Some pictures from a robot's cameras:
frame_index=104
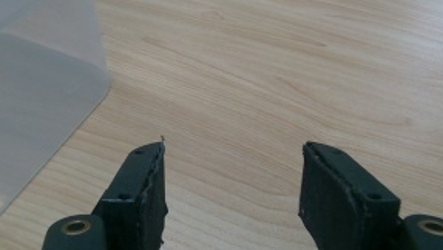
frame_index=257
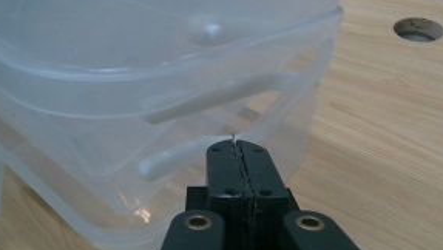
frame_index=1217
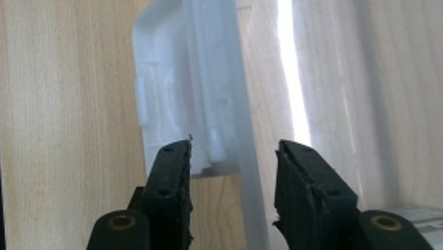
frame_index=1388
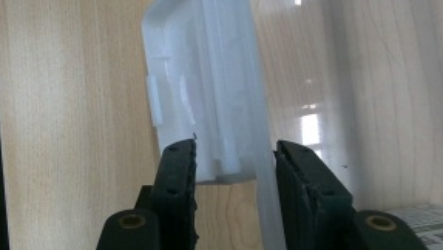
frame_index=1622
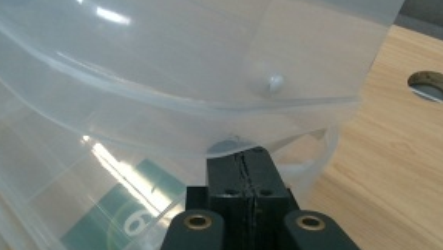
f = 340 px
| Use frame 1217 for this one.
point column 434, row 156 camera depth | 18.2 cm. |
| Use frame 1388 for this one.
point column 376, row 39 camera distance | 18.2 cm. |
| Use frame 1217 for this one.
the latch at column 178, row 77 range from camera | 13.0 cm. |
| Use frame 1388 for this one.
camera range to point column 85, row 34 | 18.5 cm. |
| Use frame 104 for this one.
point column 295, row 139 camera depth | 22.4 cm. |
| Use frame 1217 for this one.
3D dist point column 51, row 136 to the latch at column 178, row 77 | 10.0 cm. |
